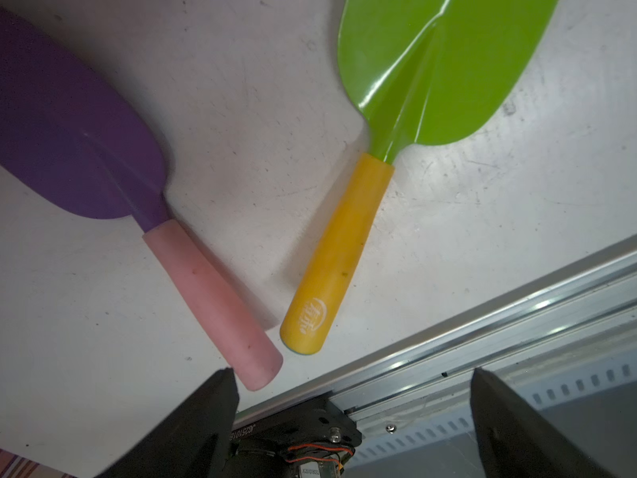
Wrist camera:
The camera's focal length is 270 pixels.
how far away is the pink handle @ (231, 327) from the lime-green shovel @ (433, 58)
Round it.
Approx. 15 cm
